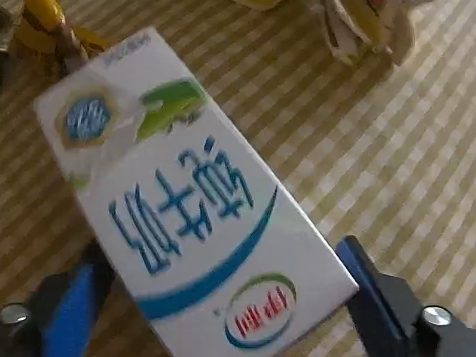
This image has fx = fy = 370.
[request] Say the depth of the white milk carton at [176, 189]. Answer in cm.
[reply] 8.9 cm
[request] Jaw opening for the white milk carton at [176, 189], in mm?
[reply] 45 mm
